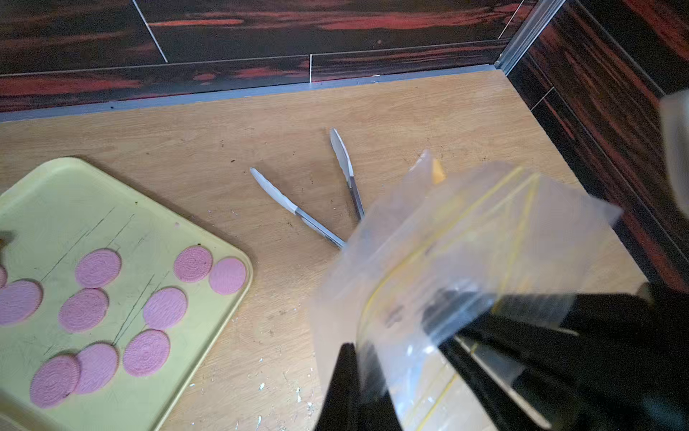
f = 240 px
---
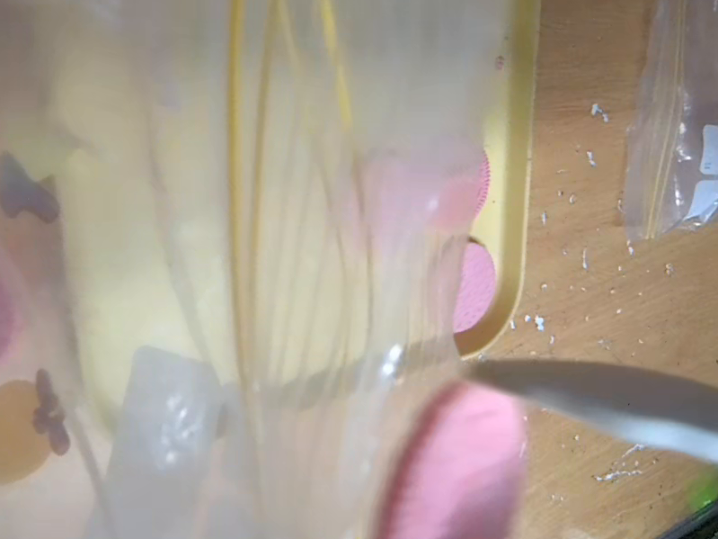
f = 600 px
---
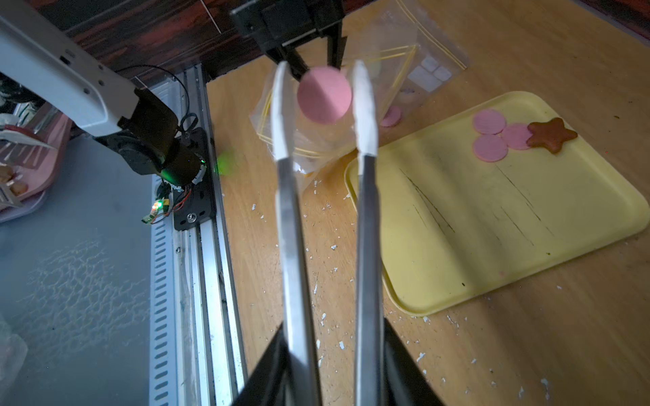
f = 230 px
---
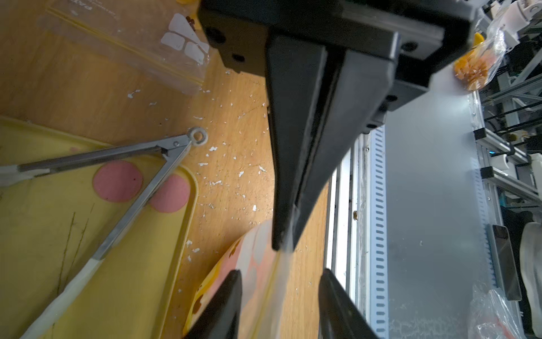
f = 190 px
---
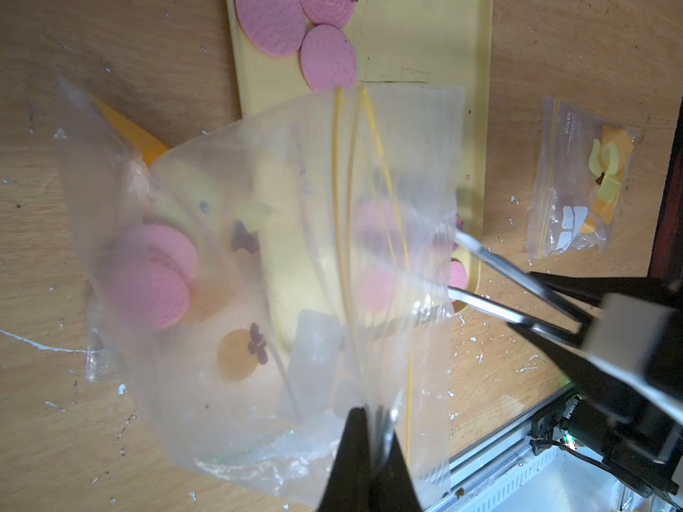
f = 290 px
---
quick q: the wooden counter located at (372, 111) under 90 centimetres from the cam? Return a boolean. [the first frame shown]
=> True
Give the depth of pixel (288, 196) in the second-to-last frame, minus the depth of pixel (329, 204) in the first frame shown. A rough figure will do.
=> -29 centimetres
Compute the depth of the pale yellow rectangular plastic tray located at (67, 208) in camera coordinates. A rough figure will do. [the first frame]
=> 30 centimetres
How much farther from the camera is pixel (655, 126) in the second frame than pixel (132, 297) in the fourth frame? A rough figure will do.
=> 19 centimetres
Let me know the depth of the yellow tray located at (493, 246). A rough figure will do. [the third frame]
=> 28 centimetres
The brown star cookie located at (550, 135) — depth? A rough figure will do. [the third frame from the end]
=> 31 centimetres
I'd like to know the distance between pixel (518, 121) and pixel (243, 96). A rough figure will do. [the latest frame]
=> 29 centimetres
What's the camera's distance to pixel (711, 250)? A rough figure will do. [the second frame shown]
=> 47 centimetres
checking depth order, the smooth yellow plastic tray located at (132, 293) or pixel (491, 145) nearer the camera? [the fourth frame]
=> The smooth yellow plastic tray located at (132, 293)
